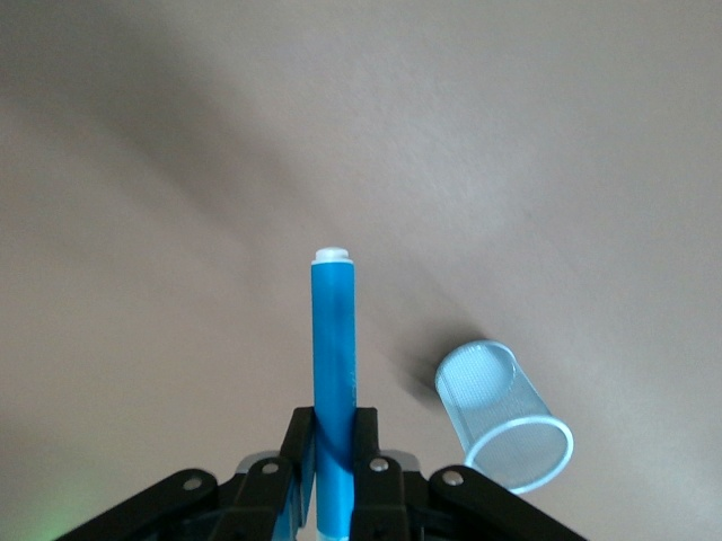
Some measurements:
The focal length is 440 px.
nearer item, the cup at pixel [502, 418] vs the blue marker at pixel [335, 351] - the blue marker
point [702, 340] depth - 43.9 cm
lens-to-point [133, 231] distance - 31.2 cm
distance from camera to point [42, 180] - 28.9 cm
